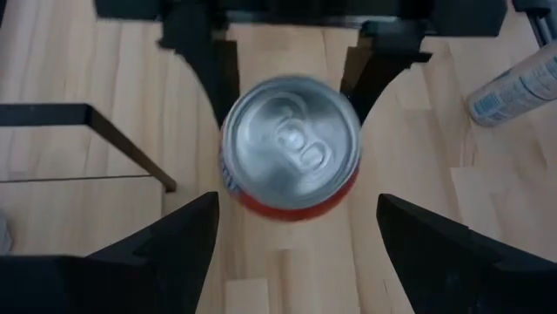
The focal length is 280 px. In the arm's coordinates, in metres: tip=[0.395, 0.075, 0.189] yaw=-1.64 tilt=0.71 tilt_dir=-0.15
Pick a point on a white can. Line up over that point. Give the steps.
White can: at (520, 91)
Going straight down, the gripper lands at: (306, 208)
Gap right in the picture ≈ 0.262 m
Gap up in the picture ≈ 0.155 m
Picture right, in the arm's axes = (cos(yaw), sin(yaw)) = (cos(-1.64), sin(-1.64)) = (-0.069, -0.998)
Picture up, in the arm's axes = (-sin(yaw), cos(yaw)) = (0.998, -0.069)
Move = gap right × picture right + gap up × picture up = 0.262 × (-0.069, -0.998) + 0.155 × (0.998, -0.069) = (0.137, -0.272) m
New position = tip + move = (0.395, 0.075) + (0.137, -0.272) = (0.532, -0.197) m
Length of the move = √(0.137² + (-0.272)²) = 0.305 m
Already lined up (within 0.02 m)? 0.305 ≥ 0.02, so no
